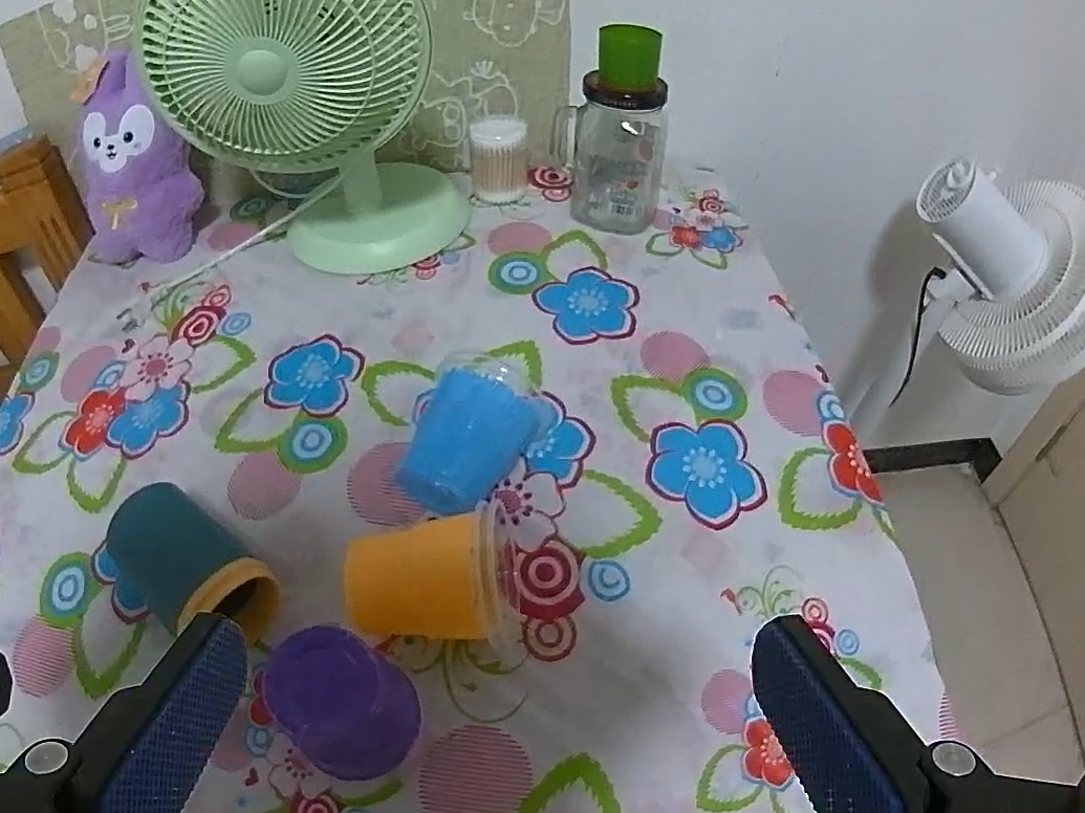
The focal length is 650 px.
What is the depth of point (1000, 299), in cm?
57.3
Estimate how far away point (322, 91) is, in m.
0.373
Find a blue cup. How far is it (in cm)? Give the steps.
Location: (465, 433)
Edge pixels: (421, 401), (507, 474)
Size in the image = √((507 − 421)² + (474 − 401)²) = 113 px
Actual size ≈ 6.7 cm
Depth = focal length × actual size ÷ size in the image = 650 × 6.7 ÷ 113 = 38.5 cm
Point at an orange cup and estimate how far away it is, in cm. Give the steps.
Location: (418, 574)
Edge pixels: (410, 528), (431, 640)
Size in the image = √((431 − 410)² + (640 − 528)²) = 114 px
Actual size ≈ 5.8 cm
Depth = focal length × actual size ÷ size in the image = 650 × 5.8 ÷ 114 = 33.1 cm
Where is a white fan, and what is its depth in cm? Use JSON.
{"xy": [1017, 281], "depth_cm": 54.4}
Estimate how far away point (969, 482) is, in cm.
123.6
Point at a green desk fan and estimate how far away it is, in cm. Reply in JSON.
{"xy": [293, 71], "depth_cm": 35.8}
